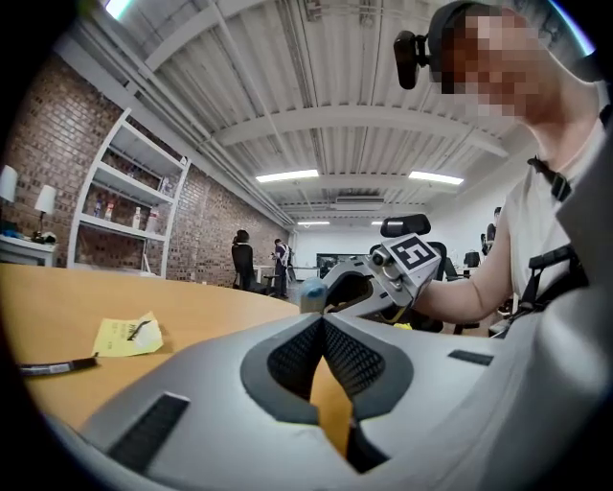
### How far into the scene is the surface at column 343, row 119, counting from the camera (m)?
1.510 meters

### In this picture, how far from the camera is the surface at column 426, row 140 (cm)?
184.1 centimeters

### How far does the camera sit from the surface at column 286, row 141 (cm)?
223.8 centimeters

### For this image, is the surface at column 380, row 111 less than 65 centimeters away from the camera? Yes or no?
No

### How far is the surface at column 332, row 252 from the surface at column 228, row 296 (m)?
4.601 meters

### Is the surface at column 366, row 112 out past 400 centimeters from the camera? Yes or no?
No

